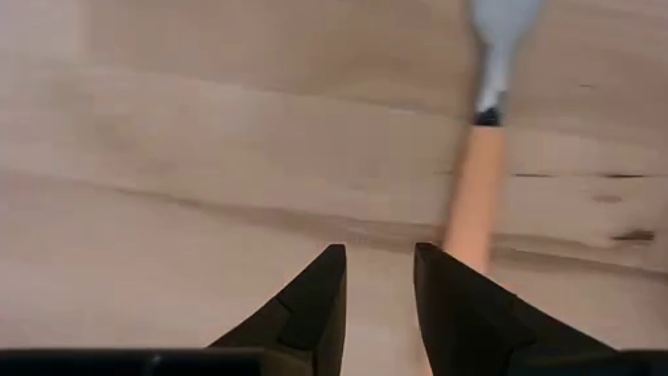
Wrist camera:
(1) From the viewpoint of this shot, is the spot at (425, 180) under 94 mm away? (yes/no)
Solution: no
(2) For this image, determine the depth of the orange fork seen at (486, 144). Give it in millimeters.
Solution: 150 mm
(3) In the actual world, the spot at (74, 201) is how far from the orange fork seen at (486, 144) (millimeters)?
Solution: 161 mm
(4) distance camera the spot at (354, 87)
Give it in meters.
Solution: 0.148 m
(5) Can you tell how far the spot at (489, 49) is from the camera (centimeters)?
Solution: 14.0 cm
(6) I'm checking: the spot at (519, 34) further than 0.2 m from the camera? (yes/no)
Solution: no
